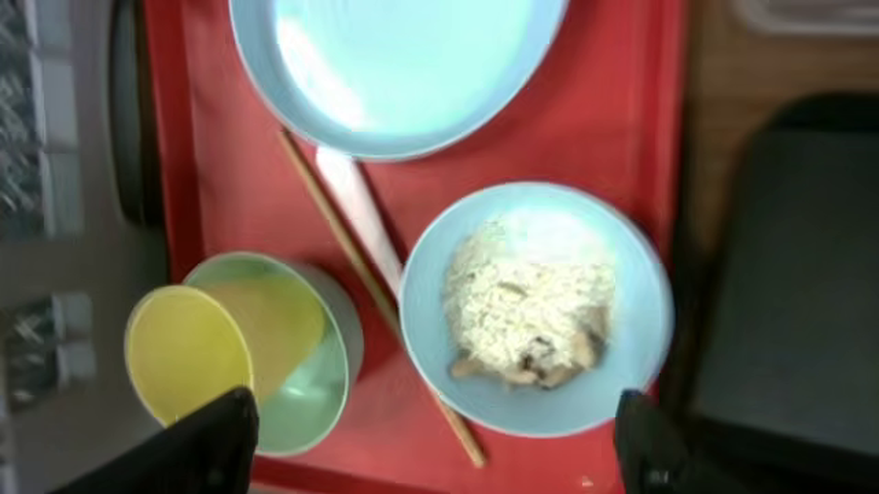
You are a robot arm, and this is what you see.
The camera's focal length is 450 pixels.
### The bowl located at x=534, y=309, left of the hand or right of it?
The answer is right.

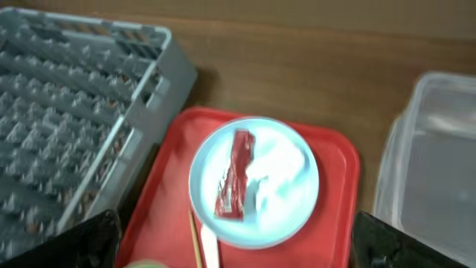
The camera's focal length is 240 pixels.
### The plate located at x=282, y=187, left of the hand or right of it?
The answer is right.

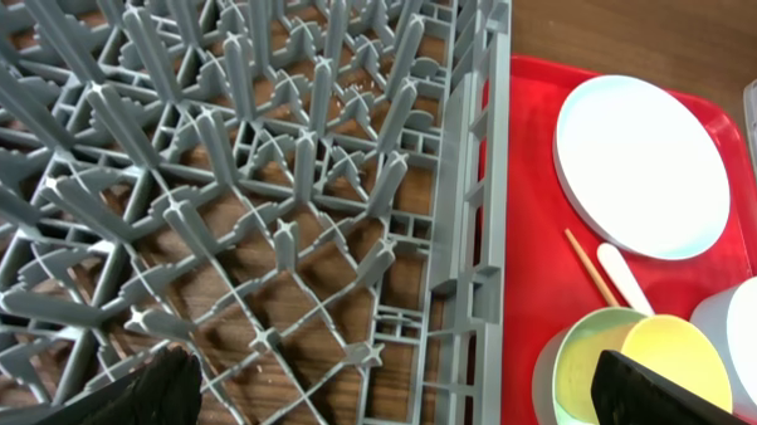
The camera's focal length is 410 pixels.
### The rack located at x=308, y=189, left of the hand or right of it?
The answer is left.

